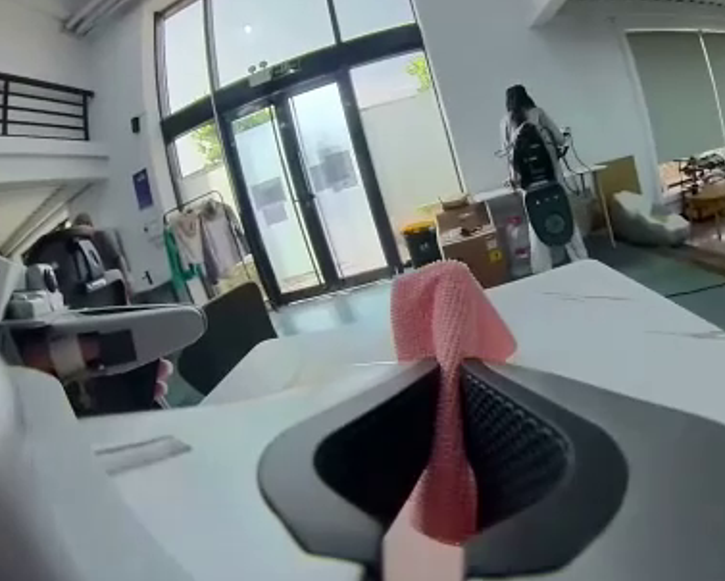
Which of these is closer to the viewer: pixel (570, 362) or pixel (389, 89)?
Pixel (570, 362)
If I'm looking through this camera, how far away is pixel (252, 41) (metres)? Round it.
2.7 m
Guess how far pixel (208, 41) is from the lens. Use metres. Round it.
2.7 m
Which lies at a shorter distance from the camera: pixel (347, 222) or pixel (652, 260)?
Pixel (652, 260)
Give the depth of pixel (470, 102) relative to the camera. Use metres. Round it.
2.2 m
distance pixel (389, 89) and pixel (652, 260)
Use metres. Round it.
2.9 m
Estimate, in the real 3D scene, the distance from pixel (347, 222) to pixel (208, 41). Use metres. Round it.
2.9 m
